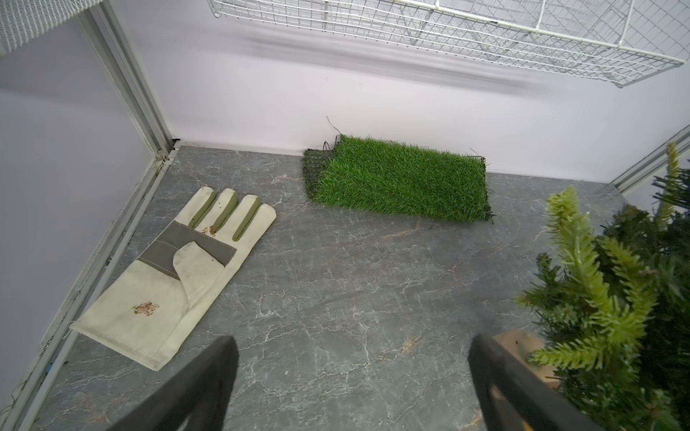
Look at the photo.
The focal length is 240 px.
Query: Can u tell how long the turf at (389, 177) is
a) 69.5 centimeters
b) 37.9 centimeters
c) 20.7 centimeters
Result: b) 37.9 centimeters
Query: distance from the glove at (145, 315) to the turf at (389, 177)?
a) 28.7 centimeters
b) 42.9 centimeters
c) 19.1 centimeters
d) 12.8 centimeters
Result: b) 42.9 centimeters
